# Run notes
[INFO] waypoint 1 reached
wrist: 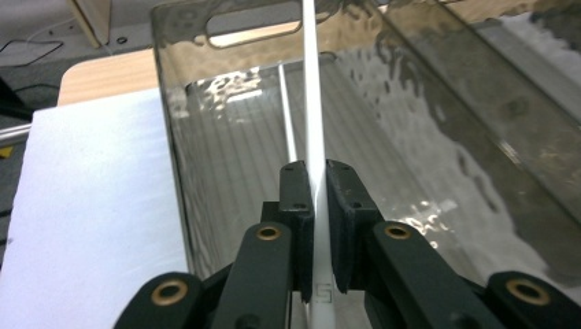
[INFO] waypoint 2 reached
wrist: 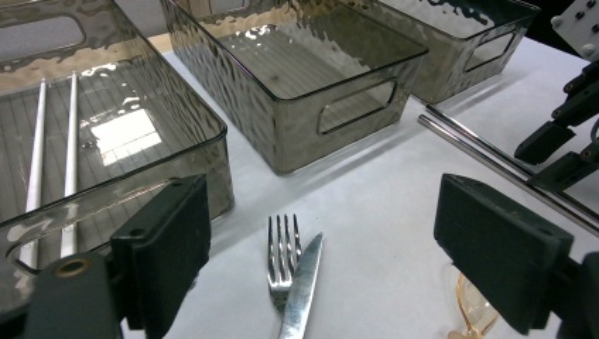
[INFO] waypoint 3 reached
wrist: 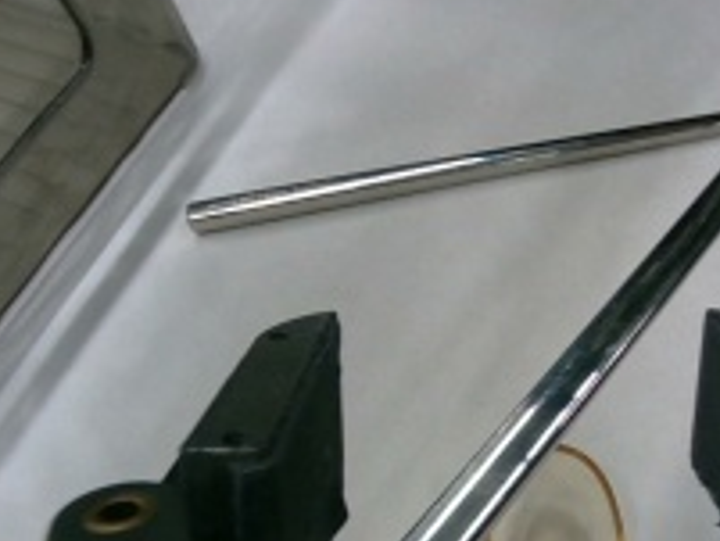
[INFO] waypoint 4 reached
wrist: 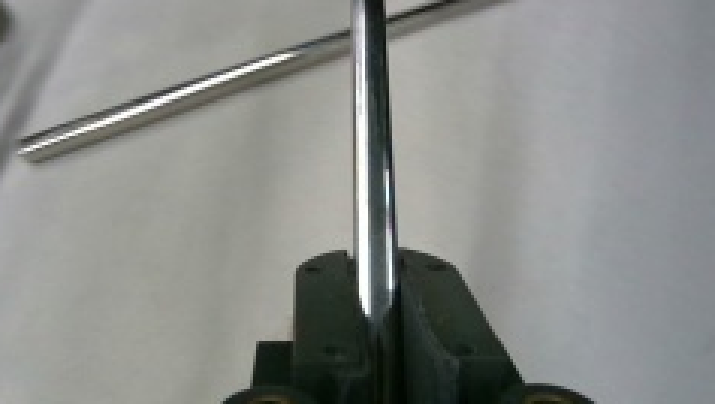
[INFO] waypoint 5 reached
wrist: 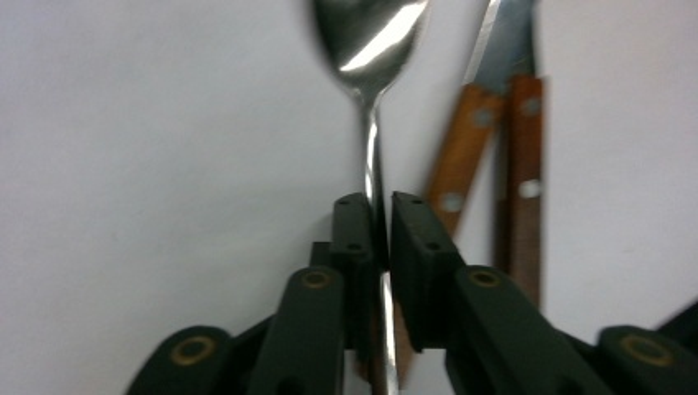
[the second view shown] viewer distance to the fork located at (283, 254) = 8.1 inches
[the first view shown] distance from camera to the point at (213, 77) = 11.0 inches
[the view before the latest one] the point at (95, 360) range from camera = 6.7 inches
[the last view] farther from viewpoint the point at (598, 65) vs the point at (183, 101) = the point at (598, 65)
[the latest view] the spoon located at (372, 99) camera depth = 4.1 inches
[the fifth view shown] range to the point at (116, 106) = 3.9 inches
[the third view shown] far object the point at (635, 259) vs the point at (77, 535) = the point at (635, 259)
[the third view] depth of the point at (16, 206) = 8.0 inches
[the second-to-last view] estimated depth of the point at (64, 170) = 7.9 inches
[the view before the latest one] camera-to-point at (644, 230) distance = 6.9 inches
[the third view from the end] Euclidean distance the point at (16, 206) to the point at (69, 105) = 1.1 inches
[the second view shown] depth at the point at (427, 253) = 8.5 inches
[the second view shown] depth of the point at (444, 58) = 11.6 inches
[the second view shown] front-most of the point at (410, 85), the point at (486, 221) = the point at (486, 221)
